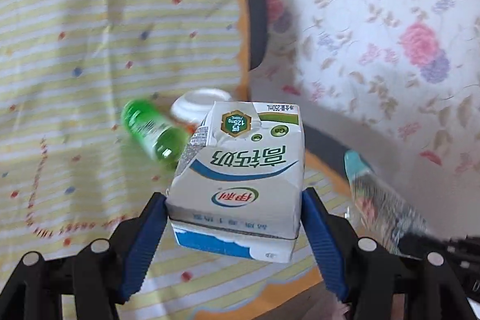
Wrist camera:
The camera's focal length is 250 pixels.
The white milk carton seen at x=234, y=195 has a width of 67 mm.
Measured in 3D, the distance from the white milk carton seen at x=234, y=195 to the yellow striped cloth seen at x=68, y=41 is 403 mm.
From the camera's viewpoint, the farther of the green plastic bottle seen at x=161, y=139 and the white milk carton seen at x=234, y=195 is the green plastic bottle.
